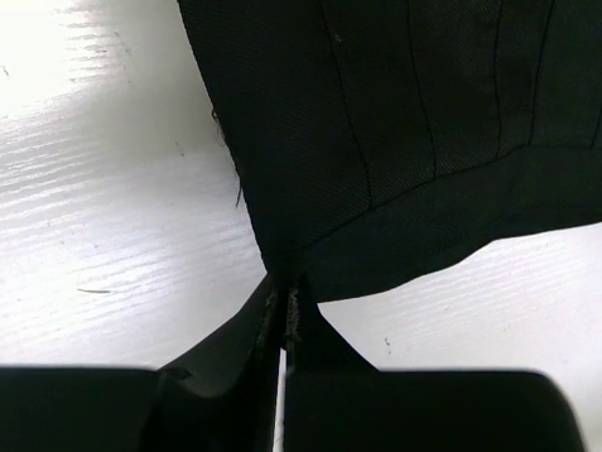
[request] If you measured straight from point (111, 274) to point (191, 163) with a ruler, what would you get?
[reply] ~5.7 cm
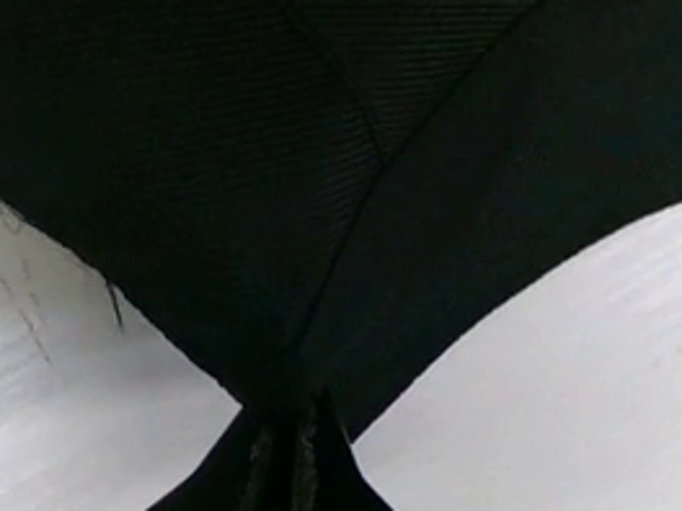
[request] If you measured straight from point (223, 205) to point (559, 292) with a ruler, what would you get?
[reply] ~6.4 cm
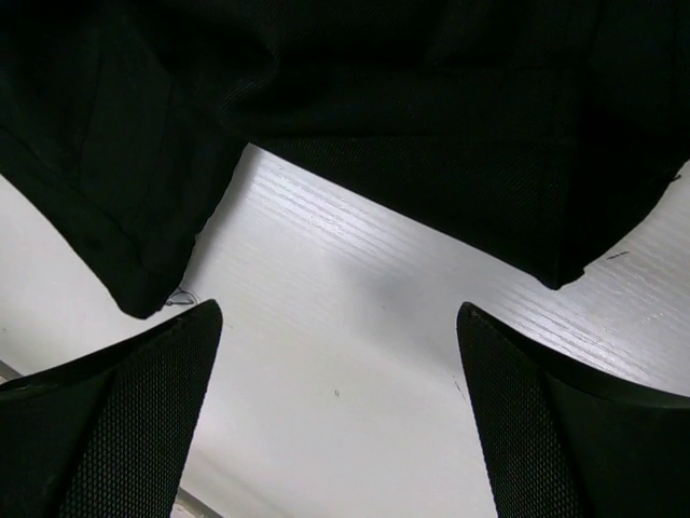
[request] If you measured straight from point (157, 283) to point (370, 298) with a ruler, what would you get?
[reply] ~12.5 cm
